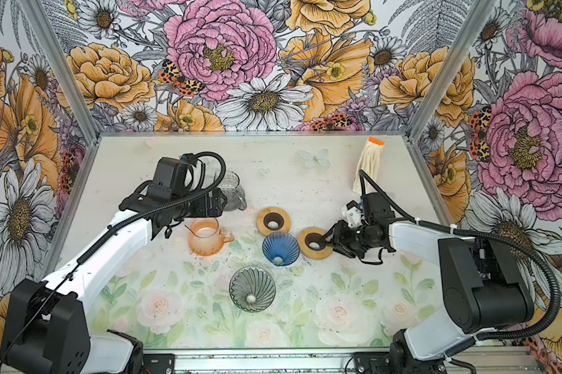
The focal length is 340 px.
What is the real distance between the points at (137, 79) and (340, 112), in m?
0.71
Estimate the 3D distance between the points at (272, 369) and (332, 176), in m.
0.60
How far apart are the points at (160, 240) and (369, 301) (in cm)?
58.7
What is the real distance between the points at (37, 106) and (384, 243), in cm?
96.6
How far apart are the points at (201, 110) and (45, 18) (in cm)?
52.7
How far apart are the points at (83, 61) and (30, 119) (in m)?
0.25
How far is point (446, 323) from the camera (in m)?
0.54
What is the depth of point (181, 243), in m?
0.96
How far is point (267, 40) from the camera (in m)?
1.00
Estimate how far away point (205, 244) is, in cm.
95.3
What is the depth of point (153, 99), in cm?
116.4
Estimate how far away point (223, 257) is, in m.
0.93
